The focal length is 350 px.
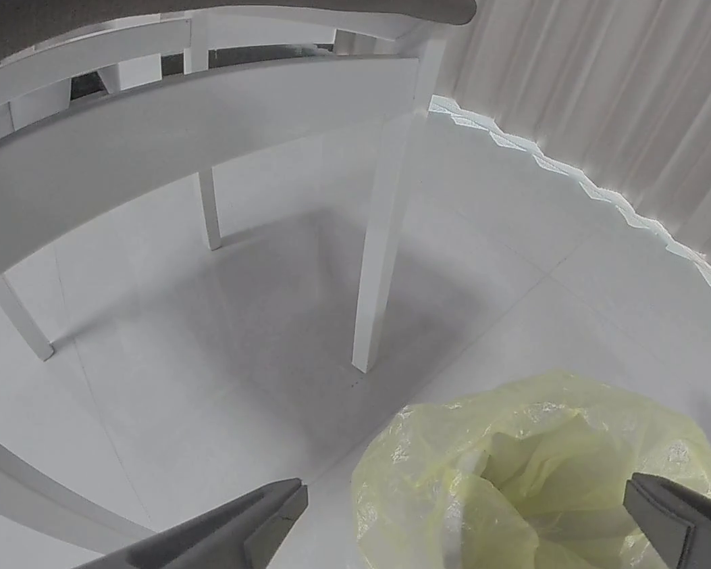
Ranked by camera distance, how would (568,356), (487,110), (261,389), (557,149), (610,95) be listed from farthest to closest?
(487,110)
(557,149)
(610,95)
(568,356)
(261,389)

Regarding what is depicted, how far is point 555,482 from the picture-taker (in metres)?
0.23

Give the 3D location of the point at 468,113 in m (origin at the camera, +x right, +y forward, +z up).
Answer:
(0.467, 1.433, 0.778)

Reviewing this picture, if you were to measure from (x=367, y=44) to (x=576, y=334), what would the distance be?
1.80m

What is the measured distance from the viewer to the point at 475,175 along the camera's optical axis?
1016 mm

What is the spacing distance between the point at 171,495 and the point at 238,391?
154mm

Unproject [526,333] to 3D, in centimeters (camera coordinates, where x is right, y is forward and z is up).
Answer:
(29.9, 56.5, -8.6)

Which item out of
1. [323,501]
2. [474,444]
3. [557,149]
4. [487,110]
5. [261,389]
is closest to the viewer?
[474,444]

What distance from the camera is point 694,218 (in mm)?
817

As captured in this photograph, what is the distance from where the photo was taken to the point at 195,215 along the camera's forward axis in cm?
72.7

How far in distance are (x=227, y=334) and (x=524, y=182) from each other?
0.99 m

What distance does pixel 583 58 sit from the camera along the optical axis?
945 millimetres

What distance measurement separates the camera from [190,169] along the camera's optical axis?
0.499 feet

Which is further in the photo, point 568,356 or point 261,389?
point 568,356

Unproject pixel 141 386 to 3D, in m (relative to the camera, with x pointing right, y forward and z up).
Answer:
(-0.298, 0.450, -0.129)

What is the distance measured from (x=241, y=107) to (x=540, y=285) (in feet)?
2.22

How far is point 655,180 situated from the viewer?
88.8cm

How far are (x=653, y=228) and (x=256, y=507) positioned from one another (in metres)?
1.42

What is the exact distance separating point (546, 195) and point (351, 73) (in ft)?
3.37

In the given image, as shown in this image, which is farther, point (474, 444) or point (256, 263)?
point (256, 263)

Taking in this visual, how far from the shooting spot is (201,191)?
566mm

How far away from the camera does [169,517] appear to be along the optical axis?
336 millimetres
